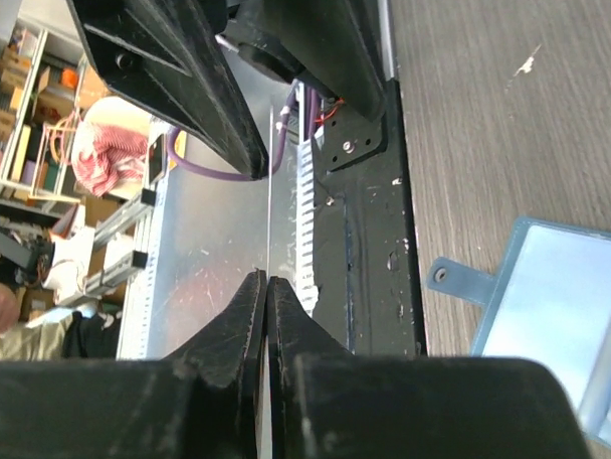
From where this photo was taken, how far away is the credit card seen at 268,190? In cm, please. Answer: Maybe 48.8 cm.
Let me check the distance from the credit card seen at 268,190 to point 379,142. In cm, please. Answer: I get 15.3 cm.
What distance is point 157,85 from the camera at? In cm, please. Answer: Looks like 15.7 cm.
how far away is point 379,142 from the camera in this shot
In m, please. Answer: Roughly 0.380 m.
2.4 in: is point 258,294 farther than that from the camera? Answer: Yes
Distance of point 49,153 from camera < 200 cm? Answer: No
